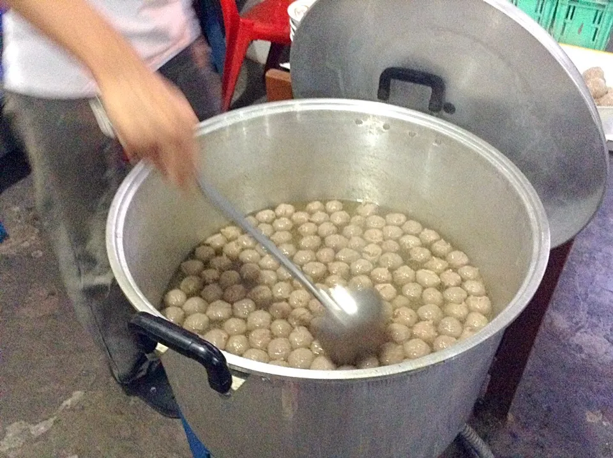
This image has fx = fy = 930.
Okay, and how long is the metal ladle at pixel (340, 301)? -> approximately 0.44 m
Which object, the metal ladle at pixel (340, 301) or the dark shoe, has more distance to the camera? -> the dark shoe
